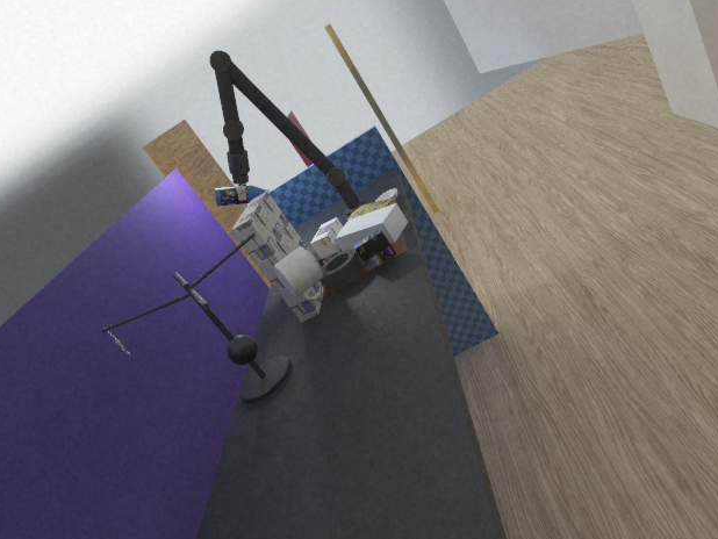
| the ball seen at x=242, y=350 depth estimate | 1.02 metres |
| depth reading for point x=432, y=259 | 2.26 metres |
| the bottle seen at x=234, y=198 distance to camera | 1.76 metres |
